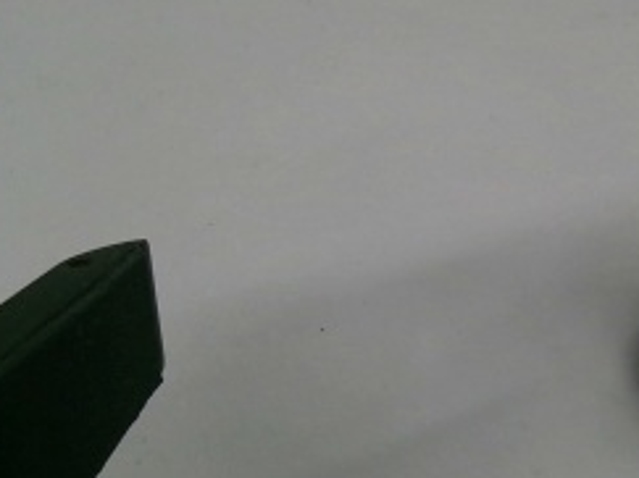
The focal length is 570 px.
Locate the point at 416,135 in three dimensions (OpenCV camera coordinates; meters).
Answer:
(0.040, -0.042, 0.231)

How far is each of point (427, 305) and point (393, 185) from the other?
0.052 m

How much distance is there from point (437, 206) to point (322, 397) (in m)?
0.085

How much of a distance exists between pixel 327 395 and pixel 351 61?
0.500 ft

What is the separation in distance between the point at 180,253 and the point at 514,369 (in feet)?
0.375

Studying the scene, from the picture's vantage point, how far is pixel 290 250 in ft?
0.644

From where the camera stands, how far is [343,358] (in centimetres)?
17.5

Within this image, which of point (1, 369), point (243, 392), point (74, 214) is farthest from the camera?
point (74, 214)

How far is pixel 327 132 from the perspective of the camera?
229mm

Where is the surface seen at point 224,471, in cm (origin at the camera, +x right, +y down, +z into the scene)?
(-2.5, 6.2, 15.5)

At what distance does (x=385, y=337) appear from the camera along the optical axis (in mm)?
179

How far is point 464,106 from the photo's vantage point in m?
0.243

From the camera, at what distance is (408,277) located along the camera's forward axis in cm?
19.3

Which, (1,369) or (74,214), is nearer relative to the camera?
(1,369)

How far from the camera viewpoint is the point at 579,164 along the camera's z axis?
0.748 feet

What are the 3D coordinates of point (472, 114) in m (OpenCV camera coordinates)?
(0.066, -0.054, 0.240)

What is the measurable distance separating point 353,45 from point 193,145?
0.091 meters

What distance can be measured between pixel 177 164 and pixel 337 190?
58 millimetres

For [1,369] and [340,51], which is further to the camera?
[340,51]

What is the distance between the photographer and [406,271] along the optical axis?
0.193 metres

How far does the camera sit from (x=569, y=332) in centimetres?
18.3

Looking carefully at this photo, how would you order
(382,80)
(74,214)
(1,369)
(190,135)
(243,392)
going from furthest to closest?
(382,80) → (190,135) → (74,214) → (243,392) → (1,369)

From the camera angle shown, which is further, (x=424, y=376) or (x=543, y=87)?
(x=543, y=87)
